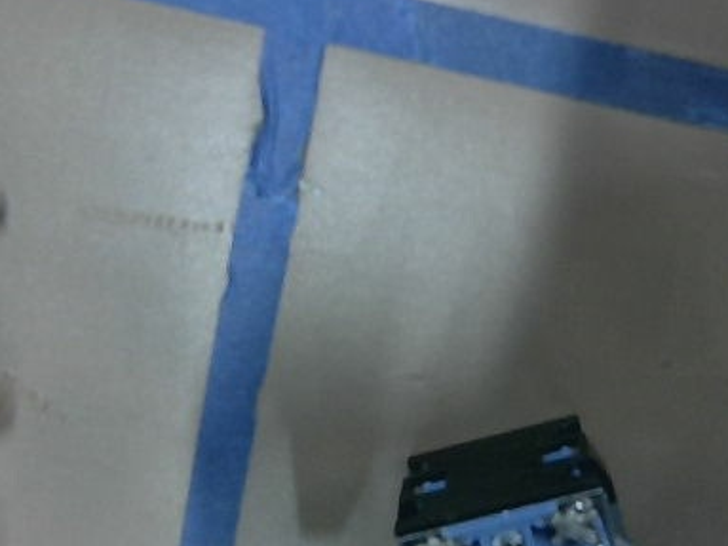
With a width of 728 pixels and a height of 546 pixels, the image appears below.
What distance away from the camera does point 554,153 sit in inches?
5.71

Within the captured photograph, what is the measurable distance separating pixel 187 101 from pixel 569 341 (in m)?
0.076

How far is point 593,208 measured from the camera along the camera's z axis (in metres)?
0.146

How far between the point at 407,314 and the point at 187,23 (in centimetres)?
6.0

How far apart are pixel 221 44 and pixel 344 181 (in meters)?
0.029

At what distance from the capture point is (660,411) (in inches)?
6.05

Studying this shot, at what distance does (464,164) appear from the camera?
14.7 cm

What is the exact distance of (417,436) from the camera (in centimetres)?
15.9

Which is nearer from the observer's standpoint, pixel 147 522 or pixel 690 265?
pixel 690 265

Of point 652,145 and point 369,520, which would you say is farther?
point 369,520

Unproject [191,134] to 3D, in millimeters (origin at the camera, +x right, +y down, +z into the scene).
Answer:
(-29, -23, 151)

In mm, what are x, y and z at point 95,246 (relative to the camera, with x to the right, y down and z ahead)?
(-46, -5, 157)

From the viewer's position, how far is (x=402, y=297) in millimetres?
154

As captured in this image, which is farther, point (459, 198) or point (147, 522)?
point (147, 522)

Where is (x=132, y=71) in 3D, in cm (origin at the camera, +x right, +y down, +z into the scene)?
(-3.8, -3.3, 14.9)

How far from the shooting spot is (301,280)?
0.508ft

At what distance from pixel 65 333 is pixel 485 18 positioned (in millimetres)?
91

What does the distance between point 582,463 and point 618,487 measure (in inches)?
1.01

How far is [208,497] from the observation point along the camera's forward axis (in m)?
0.167

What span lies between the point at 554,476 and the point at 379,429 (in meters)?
0.036

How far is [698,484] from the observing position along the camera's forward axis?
0.156 metres
